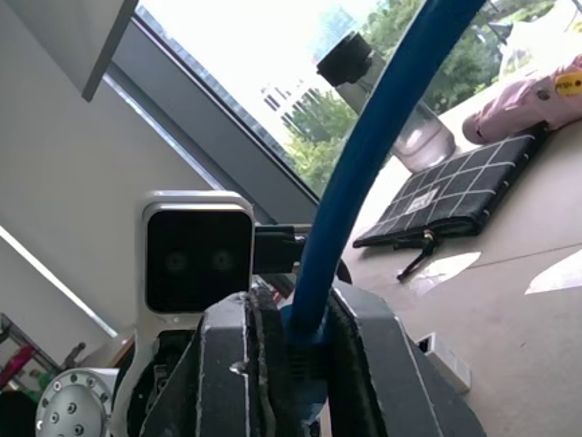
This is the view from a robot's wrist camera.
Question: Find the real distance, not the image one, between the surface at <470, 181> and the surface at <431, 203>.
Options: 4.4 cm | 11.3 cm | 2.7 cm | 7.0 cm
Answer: 4.4 cm

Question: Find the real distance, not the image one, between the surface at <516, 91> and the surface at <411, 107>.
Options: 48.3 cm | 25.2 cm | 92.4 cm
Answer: 48.3 cm

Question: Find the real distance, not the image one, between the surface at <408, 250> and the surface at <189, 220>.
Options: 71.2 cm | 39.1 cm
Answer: 39.1 cm

